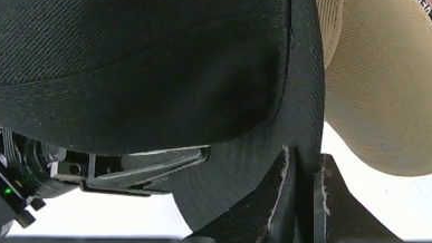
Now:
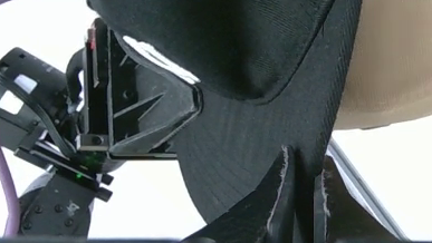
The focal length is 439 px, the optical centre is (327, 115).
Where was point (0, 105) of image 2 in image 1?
out of view
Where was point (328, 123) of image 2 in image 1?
moved
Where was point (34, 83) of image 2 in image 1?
out of view
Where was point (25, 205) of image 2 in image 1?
out of view
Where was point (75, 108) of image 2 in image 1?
out of view
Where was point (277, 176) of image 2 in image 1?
on the gripper
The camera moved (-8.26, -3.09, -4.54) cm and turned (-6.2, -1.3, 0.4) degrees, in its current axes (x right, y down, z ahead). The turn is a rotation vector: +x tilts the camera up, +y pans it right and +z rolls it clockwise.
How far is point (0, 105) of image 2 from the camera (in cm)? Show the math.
Match in image 1: out of view, so can't triangulate
Estimated depth ~ 32.9 cm
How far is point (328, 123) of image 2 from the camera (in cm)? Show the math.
Match in image 1: it moved, so can't triangulate
Estimated depth ~ 13.5 cm
